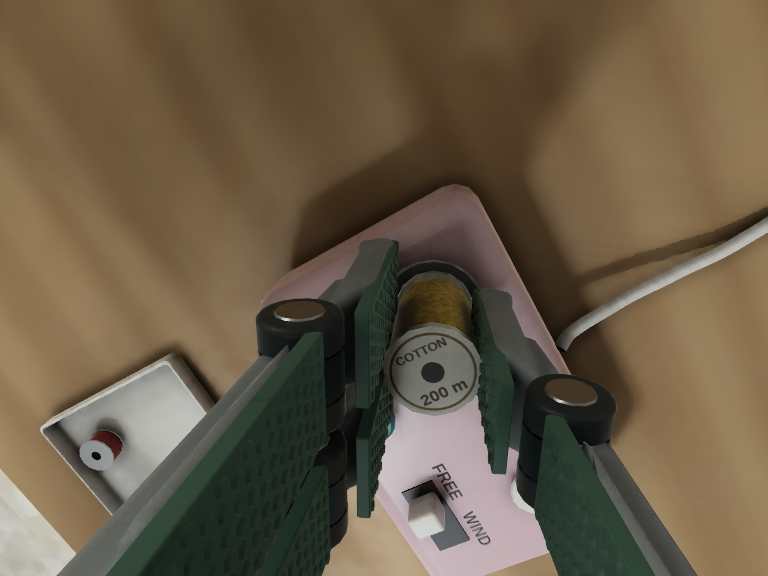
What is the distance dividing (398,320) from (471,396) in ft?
0.118

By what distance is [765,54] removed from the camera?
226mm

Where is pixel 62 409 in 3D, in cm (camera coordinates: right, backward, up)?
(-19.4, -32.2, -7.3)

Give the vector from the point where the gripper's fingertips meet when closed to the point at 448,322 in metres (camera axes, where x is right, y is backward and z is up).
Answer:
(0.004, 0.008, 0.009)

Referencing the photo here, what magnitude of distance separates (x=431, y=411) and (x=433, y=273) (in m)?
0.060

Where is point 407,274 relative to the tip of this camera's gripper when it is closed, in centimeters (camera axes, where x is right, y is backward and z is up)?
(-0.7, -3.8, 2.5)

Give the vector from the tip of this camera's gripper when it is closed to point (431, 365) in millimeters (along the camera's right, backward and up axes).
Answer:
(-2, 11, -4)

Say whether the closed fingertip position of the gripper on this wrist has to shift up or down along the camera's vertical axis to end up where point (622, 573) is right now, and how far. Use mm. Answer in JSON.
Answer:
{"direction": "down", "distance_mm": 22}

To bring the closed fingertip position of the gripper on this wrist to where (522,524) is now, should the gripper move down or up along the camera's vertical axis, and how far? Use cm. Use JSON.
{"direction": "down", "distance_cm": 9.1}

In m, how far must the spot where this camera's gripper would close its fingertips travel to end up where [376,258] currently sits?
0.036

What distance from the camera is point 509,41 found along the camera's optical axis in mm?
233

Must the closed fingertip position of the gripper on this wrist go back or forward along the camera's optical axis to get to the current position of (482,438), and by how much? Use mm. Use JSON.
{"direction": "forward", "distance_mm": 64}

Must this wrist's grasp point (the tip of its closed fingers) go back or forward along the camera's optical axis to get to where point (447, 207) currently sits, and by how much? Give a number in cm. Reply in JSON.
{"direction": "forward", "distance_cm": 3.5}

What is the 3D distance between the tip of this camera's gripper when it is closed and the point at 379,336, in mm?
38

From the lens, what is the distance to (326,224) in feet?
0.881

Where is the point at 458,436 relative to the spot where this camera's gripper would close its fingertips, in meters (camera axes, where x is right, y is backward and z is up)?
(0.017, -0.064, -0.047)

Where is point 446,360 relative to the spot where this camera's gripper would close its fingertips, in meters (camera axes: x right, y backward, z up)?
(0.003, 0.012, -0.002)

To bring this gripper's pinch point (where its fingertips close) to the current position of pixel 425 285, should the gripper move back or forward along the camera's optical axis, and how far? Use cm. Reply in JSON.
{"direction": "forward", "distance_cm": 2.5}

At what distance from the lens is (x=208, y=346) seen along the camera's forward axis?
0.979 ft

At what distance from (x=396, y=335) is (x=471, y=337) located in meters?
0.024
